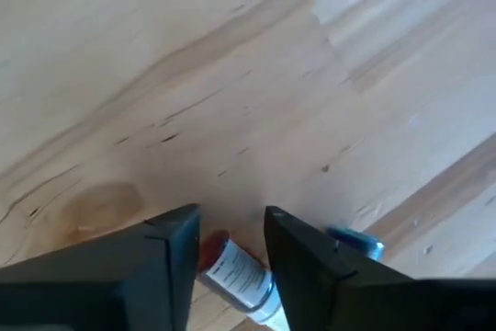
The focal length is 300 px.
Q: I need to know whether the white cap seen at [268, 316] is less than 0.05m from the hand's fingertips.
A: yes
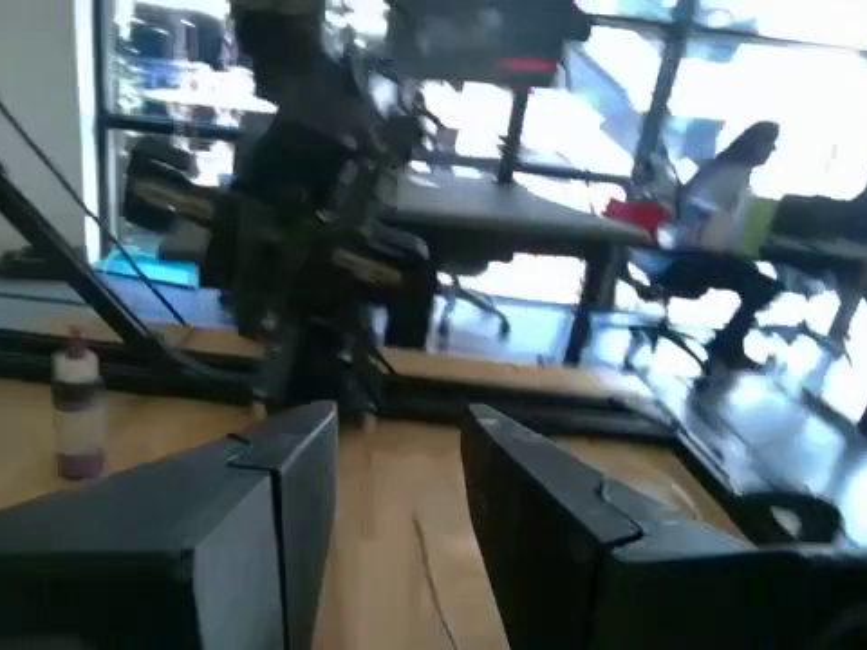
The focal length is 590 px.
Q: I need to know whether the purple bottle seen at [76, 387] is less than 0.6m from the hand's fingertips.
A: yes
